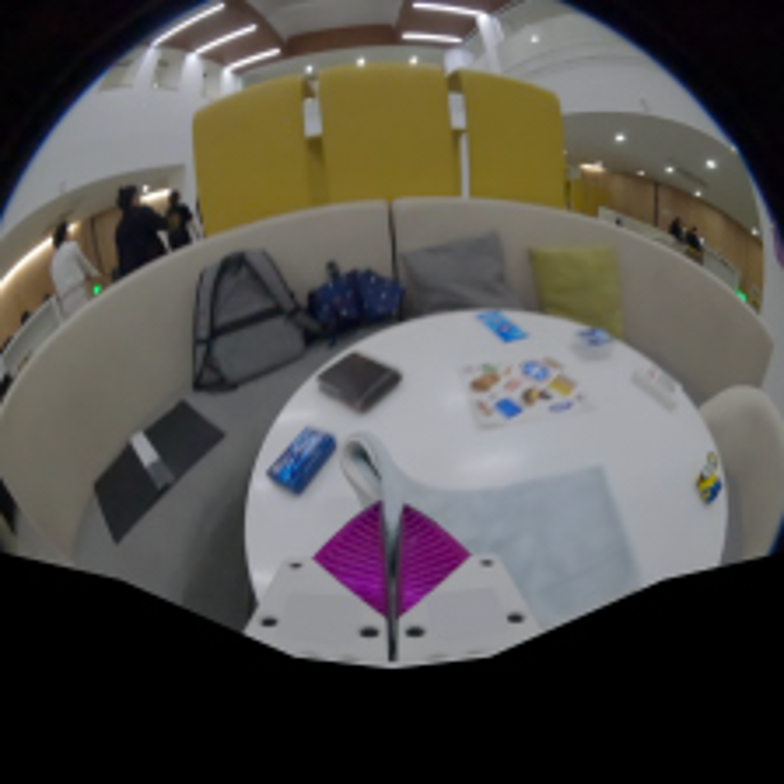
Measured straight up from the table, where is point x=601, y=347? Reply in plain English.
It's 2.8 cm up.

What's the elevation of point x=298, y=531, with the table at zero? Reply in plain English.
Its height is 0.0 cm.

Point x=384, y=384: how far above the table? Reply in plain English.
It's 2.2 cm up.

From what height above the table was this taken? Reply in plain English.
It's 31.7 cm up.

